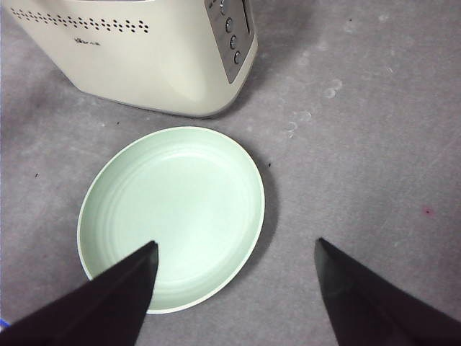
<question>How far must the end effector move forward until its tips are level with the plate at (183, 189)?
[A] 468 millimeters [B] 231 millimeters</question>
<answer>[B]</answer>
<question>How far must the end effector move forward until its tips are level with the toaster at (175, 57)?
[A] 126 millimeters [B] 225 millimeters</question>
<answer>[B]</answer>
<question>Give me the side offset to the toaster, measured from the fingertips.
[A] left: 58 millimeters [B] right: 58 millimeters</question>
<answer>[A]</answer>
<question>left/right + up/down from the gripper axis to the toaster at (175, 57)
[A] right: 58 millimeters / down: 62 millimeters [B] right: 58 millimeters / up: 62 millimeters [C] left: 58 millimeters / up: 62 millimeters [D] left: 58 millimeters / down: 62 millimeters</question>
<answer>[C]</answer>
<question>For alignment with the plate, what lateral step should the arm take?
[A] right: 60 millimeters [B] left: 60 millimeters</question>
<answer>[B]</answer>
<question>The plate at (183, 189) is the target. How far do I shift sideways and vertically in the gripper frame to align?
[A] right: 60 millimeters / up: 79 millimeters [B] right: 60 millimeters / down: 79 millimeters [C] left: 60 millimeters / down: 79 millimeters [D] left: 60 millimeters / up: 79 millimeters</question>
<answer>[C]</answer>
